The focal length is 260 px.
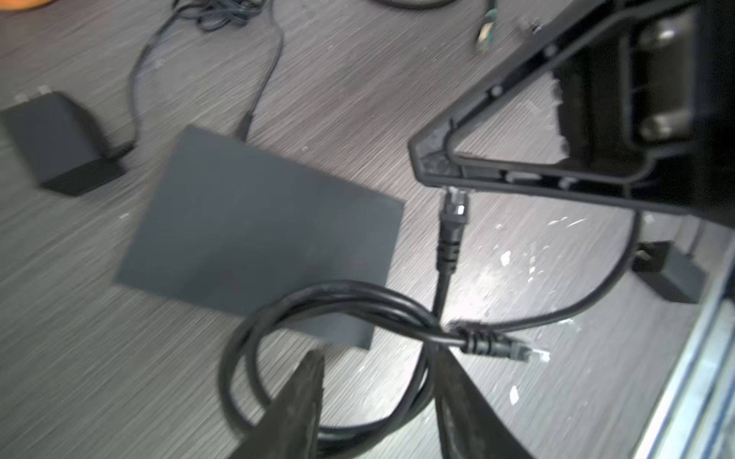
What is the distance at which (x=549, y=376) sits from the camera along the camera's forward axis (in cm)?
22.3

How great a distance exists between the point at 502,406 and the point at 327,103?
0.278 meters

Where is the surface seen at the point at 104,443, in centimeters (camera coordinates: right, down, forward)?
(-16.5, 12.7, 15.6)

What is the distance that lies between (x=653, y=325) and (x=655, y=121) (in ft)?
0.993

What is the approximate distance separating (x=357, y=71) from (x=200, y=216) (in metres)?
0.171

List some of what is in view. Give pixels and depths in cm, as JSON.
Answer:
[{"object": "switch", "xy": [258, 238], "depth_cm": 16.9}, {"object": "plug", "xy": [453, 201], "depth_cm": 9.3}]

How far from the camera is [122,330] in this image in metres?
0.167

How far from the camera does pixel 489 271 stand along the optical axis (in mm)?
228

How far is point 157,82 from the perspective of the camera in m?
0.196

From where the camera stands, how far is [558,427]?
217mm

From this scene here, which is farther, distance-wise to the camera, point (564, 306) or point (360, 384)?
point (564, 306)

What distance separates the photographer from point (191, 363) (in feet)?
0.561

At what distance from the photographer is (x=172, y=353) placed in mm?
170

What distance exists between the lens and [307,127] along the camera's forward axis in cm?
21.5

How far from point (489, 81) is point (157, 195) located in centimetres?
19.2

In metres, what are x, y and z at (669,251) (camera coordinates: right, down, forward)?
(0.277, 0.029, 0.242)

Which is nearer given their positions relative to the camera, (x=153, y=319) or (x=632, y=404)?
(x=153, y=319)

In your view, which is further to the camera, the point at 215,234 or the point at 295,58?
the point at 295,58
